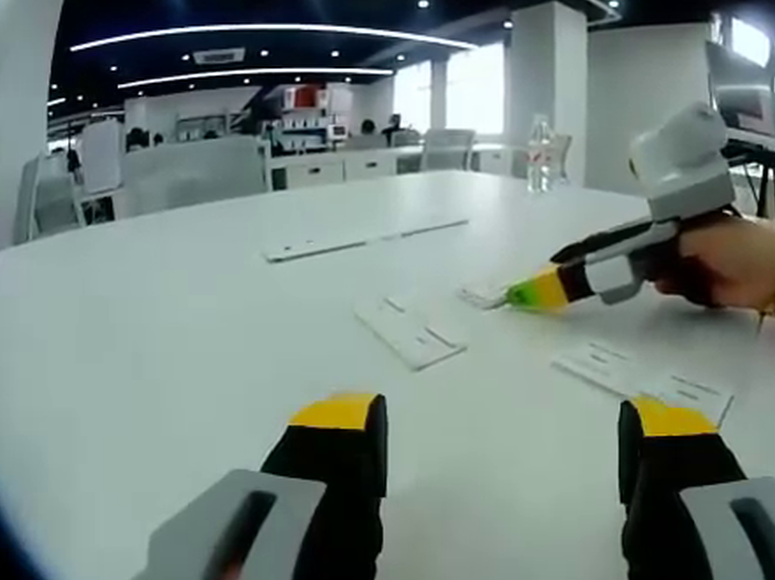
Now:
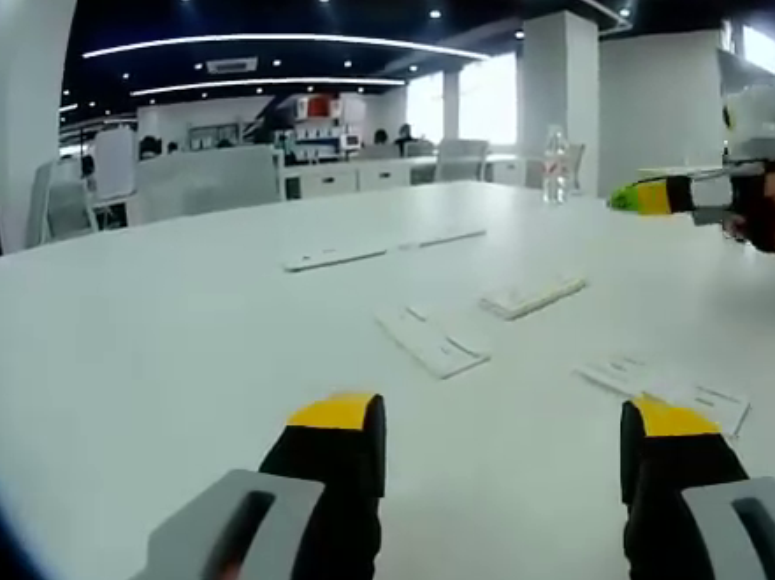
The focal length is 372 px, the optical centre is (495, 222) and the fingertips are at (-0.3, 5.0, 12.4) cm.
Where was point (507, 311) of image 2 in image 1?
[484, 301]
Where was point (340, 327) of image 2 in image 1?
[320, 318]
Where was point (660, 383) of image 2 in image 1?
[642, 375]
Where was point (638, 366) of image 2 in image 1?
[620, 358]
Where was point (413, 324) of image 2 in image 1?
[392, 314]
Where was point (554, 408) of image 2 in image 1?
[532, 400]
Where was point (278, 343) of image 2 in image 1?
[260, 335]
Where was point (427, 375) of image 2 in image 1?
[403, 365]
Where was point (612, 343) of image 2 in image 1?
[591, 334]
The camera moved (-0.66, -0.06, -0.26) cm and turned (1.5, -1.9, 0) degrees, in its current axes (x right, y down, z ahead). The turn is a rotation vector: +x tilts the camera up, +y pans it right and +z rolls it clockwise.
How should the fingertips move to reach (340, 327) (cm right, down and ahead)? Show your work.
In image 1: (320, 318)
Lens distortion: too large to triangulate
Depth ≈ 26.8 cm
Right of the camera ≈ -12.3 cm
Down from the camera ≈ 8.3 cm
From the fingertips = (right, down, depth) − fingertips = (-12.3, 8.3, 26.8) − (-0.3, 5.0, 12.4) = (-12.0, 3.3, 14.4) cm
Between the fingers? no
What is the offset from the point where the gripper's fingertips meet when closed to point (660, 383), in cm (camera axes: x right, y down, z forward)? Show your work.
In image 1: (642, 375)
Lens distortion: too large to triangulate
Depth ≈ 19.9 cm
Right of the camera ≈ 10.2 cm
Down from the camera ≈ 9.9 cm
From the fingertips = (right, down, depth) − fingertips = (10.2, 9.9, 19.9) − (-0.3, 5.0, 12.4) = (10.5, 4.9, 7.5) cm
Between the fingers? no
